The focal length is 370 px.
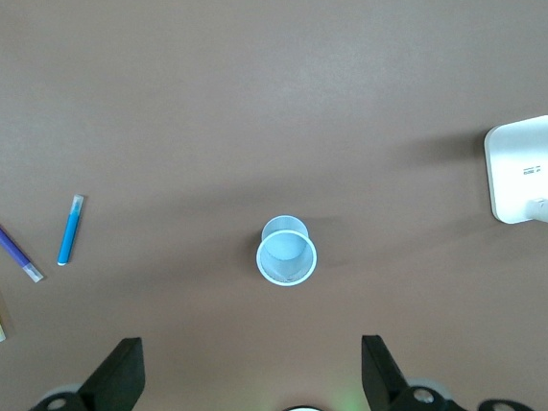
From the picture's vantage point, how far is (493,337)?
0.69 m

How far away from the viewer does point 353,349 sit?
0.70 metres

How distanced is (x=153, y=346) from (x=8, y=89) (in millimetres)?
512

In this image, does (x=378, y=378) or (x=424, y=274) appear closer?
(x=378, y=378)

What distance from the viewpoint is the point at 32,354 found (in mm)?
711

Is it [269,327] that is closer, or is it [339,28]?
[339,28]

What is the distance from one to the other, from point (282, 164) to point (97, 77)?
1.096 feet

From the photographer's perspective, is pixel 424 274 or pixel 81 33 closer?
pixel 81 33

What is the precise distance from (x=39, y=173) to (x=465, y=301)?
2.601 ft

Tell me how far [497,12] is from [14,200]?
859 millimetres

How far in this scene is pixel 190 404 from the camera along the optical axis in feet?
2.40

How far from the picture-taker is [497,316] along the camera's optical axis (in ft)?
2.24

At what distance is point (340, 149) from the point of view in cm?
62.3

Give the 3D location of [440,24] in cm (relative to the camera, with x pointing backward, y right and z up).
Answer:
(-58.1, 26.2, 28.6)

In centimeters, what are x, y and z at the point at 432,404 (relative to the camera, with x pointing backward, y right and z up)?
(-9.9, 4.3, -5.4)

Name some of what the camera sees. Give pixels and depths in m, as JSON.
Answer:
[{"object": "blue cup", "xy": [285, 251], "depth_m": 0.644}]

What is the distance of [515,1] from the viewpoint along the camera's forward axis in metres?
0.57

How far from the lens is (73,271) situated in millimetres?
674
